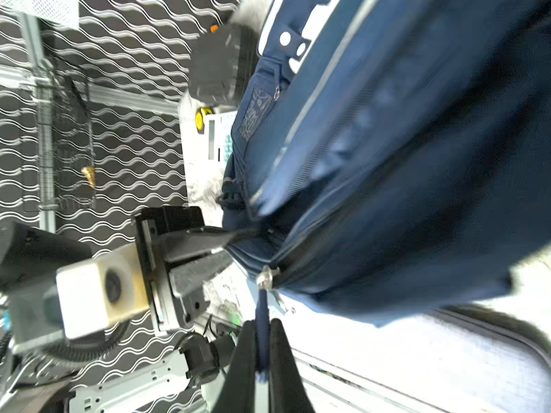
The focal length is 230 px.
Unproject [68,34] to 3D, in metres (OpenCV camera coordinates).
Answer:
(-0.529, -0.410, 0.557)

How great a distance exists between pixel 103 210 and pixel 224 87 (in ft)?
1.88

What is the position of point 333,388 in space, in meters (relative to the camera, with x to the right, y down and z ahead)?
(0.093, 0.272, 0.381)

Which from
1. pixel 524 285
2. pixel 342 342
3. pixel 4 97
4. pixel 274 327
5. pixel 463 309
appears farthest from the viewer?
pixel 4 97

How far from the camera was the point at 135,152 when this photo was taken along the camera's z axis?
32.22 inches

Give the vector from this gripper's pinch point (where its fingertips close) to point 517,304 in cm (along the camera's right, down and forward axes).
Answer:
(22.7, 3.5, 12.9)

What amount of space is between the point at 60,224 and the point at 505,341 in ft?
3.11

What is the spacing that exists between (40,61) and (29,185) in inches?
12.52

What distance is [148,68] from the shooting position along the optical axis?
2.315ft

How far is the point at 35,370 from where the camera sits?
25.5 cm

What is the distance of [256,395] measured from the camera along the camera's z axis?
71 millimetres

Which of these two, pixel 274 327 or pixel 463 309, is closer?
pixel 274 327

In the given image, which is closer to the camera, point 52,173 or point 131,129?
point 52,173

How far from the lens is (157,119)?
35.06 inches

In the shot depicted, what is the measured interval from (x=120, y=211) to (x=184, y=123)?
14.19 inches

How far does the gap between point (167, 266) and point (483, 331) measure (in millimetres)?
295

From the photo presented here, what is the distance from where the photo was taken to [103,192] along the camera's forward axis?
735 mm

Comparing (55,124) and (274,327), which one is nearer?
(274,327)

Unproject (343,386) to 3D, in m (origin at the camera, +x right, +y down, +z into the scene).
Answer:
(0.104, 0.259, 0.366)

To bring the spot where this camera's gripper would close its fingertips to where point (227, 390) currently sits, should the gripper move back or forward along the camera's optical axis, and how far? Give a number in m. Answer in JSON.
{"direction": "back", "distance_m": 0.034}

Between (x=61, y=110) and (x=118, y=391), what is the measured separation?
2.470ft

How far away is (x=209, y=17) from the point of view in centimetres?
58.0

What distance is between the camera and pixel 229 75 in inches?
18.17

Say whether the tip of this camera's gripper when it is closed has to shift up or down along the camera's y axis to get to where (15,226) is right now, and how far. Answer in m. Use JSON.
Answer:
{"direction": "up", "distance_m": 0.033}

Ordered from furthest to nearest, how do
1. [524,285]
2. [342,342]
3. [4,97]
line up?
1. [4,97]
2. [342,342]
3. [524,285]

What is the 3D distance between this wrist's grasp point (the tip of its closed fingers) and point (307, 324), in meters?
0.36

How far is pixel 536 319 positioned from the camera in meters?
0.22
